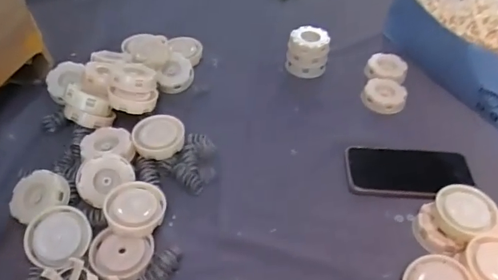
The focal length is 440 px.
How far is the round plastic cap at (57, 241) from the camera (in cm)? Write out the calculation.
Endpoints: (24, 237), (92, 237)
Physical size ≈ 7.5 cm
Size in the image = 92 - 24 = 68 px
Distance = focal length * physical size / size in the image = 440 * 7.5 / 68 = 48.5 cm
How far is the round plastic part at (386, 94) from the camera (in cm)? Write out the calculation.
Endpoints: (360, 96), (407, 96)
Physical size ≈ 7.4 cm
Size in the image = 407 - 360 = 47 px
Distance = focal length * physical size / size in the image = 440 * 7.4 / 47 = 69.3 cm
